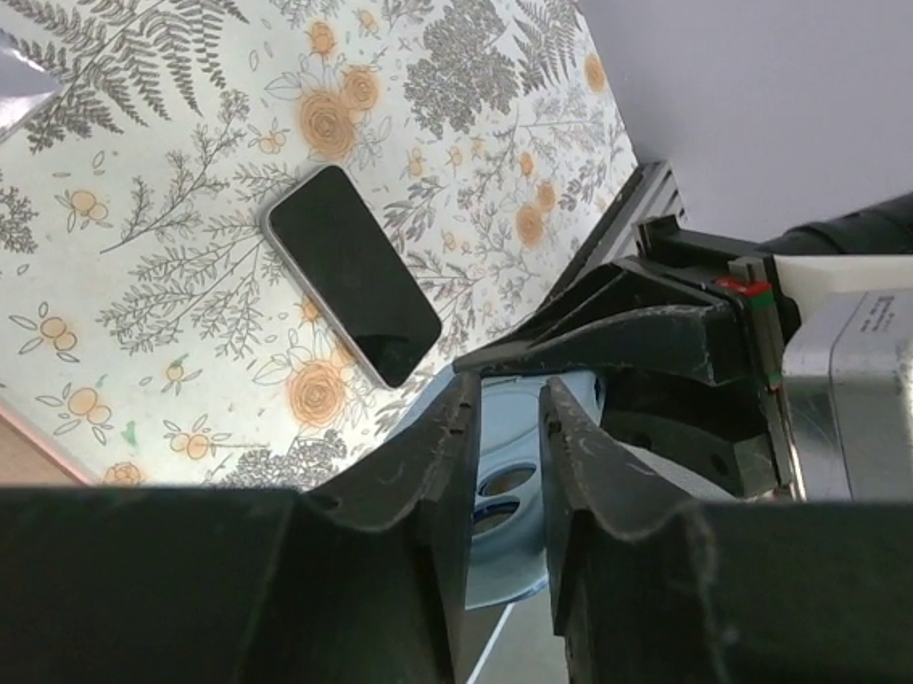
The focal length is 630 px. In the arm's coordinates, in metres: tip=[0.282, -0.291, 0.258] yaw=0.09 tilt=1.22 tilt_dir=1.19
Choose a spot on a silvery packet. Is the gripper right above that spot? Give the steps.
Silvery packet: at (26, 87)
Spot straight below the gripper: (111, 376)
Error right in the image ≈ -0.056 m
Error up in the image ≈ 0.112 m
Image right, in the arm's axes = (cos(yaw), sin(yaw)) = (cos(0.09), sin(0.09)) = (0.996, 0.090)
Image up, in the arm's axes = (-sin(yaw), cos(yaw)) = (-0.090, 0.996)
Move = error right × image right + error up × image up = -0.056 × (0.996, 0.090) + 0.112 × (-0.090, 0.996) = (-0.066, 0.107) m
Goal = tip + move = (0.282, -0.291) + (-0.066, 0.107) = (0.216, -0.184) m
Length of the move = √((-0.066)² + 0.107²) = 0.126 m
Lined up (within 0.02 m)? 0.126 ≥ 0.02, so no
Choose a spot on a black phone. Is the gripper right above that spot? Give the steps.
Black phone: at (324, 232)
Spot straight below the gripper: (111, 376)
Error right in the image ≈ 0.109 m
Error up in the image ≈ 0.092 m
Image right, in the arm's axes = (cos(yaw), sin(yaw)) = (cos(0.09), sin(0.09)) = (0.996, 0.090)
Image up, in the arm's axes = (-sin(yaw), cos(yaw)) = (-0.090, 0.996)
Move = error right × image right + error up × image up = 0.109 × (0.996, 0.090) + 0.092 × (-0.090, 0.996) = (0.100, 0.101) m
Goal = tip + move = (0.282, -0.291) + (0.100, 0.101) = (0.382, -0.190) m
Length of the move = √(0.100² + 0.101²) = 0.142 m
Lined up (within 0.02 m)? 0.142 ≥ 0.02, so no
